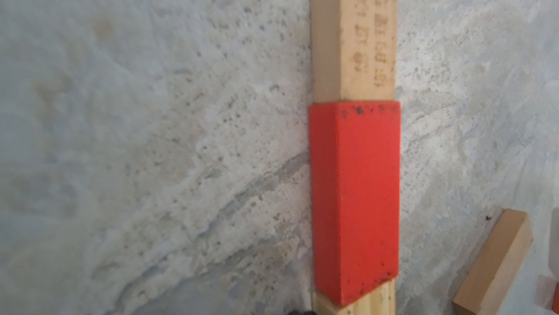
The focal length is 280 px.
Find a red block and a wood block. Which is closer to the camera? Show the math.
Red block: pixel (354, 130), depth ≈ 8.1 cm
Wood block: pixel (498, 262), depth ≈ 16.1 cm
Compare the depths: 8.1 < 16.1
Closer to the camera: red block
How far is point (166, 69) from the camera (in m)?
0.066
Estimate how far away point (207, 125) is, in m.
0.073
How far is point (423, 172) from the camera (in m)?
0.129
